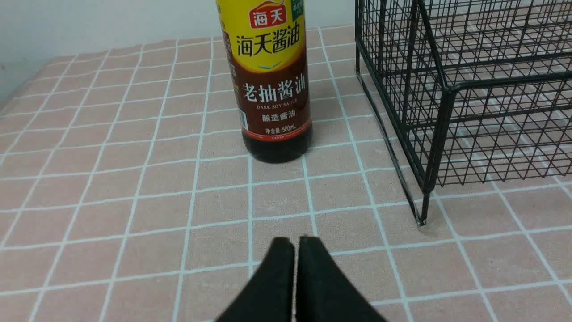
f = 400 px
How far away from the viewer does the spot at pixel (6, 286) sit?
296 millimetres
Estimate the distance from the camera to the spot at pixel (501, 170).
353 millimetres
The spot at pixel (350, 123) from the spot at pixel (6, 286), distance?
329 millimetres
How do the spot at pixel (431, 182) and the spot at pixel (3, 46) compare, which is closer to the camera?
the spot at pixel (431, 182)
